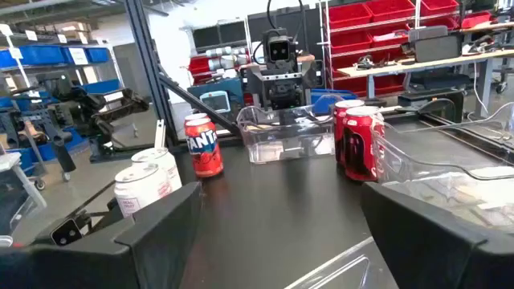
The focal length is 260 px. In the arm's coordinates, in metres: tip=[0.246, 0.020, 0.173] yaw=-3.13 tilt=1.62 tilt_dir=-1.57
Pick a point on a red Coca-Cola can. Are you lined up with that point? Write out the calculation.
Red Coca-Cola can: pixel (343, 105)
Where the gripper would land if lowered vertically: below the image
Gap right in the image: about 0.148 m
Gap up in the image: about 0.405 m
Image right, in the arm's axes = (cos(yaw), sin(yaw)) = (cos(-3.13), sin(-3.13)) = (-1.000, -0.012)
Image up, in the arm's axes = (-sin(yaw), cos(yaw)) = (0.012, -1.000)
Move = gap right * image right + gap up * image up = 0.148 * (-1.000, -0.012) + 0.405 * (0.012, -1.000) = (-0.143, -0.407) m
New position = tip + move = (0.246, 0.020) + (-0.143, -0.407) = (0.103, -0.387) m
Length of the move = sqrt((-0.143)^2 + (-0.407)^2) = 0.431 m
Lined up (within 0.02 m)? 0.431 >= 0.02, so no
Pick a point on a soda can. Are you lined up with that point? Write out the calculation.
Soda can: pixel (157, 156)
Where the gripper would land if lowered vertically: below the image
Gap right in the image: about -0.172 m
Gap up in the image: about 0.268 m
Image right, in the arm's axes = (cos(yaw), sin(yaw)) = (cos(-3.13), sin(-3.13)) = (-1.000, -0.012)
Image up, in the arm's axes = (-sin(yaw), cos(yaw)) = (0.012, -1.000)
Move = gap right * image right + gap up * image up = -0.172 * (-1.000, -0.012) + 0.268 * (0.012, -1.000) = (0.175, -0.266) m
New position = tip + move = (0.246, 0.020) + (0.175, -0.266) = (0.421, -0.246) m
Length of the move = sqrt(0.175^2 + (-0.266)^2) = 0.318 m
Lined up (within 0.02 m)? 0.318 >= 0.02, so no
